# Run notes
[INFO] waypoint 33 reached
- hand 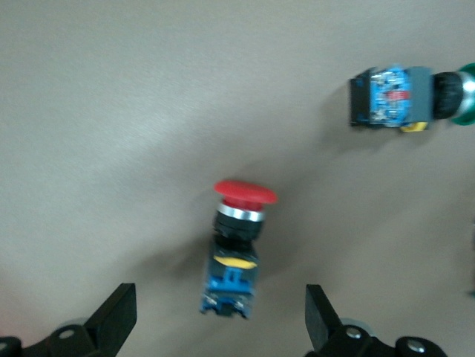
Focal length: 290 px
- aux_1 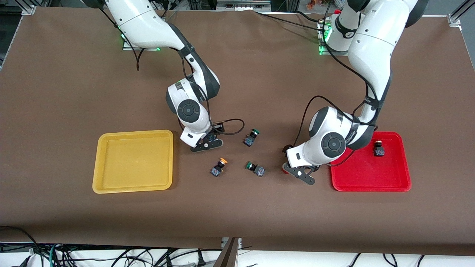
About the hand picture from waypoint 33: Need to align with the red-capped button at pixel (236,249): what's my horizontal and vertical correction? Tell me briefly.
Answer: I'd say 0.8 centimeters to the right and 2.2 centimeters up.
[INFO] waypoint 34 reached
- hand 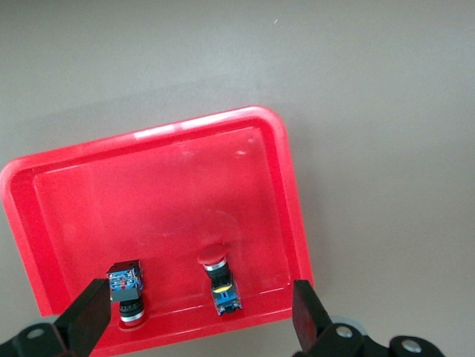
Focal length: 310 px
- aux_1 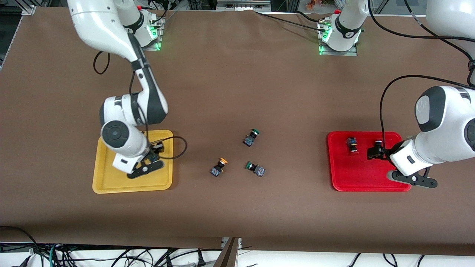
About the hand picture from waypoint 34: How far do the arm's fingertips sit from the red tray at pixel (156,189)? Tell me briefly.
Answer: Around 22.9 centimeters, I'd say.
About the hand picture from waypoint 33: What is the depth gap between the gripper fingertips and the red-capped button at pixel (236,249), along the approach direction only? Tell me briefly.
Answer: Roughly 0.6 centimeters ahead of the tips.
